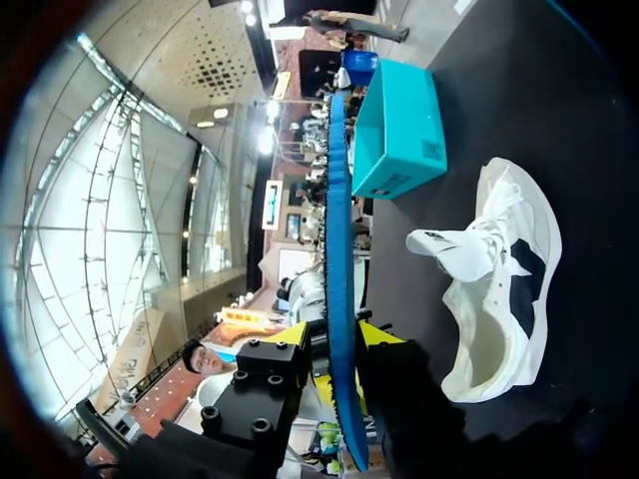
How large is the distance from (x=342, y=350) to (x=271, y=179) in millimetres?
6571

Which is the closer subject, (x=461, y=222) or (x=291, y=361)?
(x=291, y=361)

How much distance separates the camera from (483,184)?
20.6 centimetres

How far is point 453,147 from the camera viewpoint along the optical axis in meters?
0.34

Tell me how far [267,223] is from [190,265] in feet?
8.79

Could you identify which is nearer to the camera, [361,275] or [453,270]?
[453,270]

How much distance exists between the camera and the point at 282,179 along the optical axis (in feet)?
19.39

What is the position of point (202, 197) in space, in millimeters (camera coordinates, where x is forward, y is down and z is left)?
(5174, -1417, 3845)

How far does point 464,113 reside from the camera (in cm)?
28.4

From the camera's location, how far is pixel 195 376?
2457 millimetres

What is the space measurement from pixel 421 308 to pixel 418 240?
0.35 m

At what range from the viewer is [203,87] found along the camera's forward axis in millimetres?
3878

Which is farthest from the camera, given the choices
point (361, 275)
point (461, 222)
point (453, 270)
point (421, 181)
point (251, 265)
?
point (251, 265)

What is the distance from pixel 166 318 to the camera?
144.67 inches

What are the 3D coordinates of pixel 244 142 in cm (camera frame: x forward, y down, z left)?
(542.1, -313.7, 271.8)

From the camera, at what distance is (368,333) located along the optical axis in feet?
0.32

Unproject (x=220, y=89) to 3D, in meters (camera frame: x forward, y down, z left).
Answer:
(4.203, -4.576, 3.324)

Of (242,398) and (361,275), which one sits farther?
(361,275)

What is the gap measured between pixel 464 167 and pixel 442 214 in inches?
4.49

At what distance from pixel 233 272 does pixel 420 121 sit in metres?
6.98

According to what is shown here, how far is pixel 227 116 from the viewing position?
481.1cm

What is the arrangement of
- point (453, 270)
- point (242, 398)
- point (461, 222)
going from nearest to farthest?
point (242, 398) → point (453, 270) → point (461, 222)

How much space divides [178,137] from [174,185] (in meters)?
1.43
